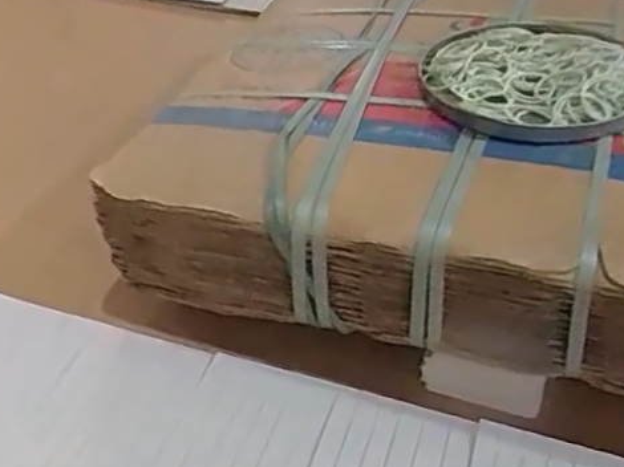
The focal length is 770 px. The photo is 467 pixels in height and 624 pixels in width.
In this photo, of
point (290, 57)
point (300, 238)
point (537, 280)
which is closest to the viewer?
point (537, 280)

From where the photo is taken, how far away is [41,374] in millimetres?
541

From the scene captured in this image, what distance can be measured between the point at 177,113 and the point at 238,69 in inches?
3.40

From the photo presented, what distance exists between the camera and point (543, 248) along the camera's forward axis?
446 millimetres

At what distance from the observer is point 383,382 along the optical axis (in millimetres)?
551

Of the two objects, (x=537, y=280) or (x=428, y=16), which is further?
(x=428, y=16)

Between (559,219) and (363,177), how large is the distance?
13.0 cm

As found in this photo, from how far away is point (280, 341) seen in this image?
0.56 metres

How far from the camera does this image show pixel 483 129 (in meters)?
0.53

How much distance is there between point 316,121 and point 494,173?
0.14m

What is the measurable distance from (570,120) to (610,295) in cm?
14.2

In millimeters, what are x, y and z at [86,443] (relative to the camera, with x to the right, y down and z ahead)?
(-144, 134, 491)

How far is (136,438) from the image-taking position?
1.614 ft

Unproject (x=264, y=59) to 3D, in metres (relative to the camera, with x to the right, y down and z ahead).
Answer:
(-0.041, -0.151, 0.663)

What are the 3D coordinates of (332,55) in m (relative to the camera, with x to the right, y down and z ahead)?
(0.018, -0.154, 0.660)

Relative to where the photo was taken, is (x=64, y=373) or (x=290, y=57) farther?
(x=290, y=57)

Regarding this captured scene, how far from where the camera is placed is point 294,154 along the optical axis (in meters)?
0.54

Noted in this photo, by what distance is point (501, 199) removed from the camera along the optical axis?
478mm

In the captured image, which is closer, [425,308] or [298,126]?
[425,308]

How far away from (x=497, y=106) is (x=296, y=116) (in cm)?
14.5

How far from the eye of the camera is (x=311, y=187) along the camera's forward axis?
518 mm

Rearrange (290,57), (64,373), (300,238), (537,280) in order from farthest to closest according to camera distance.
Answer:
1. (290,57)
2. (64,373)
3. (300,238)
4. (537,280)

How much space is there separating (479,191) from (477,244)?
53mm
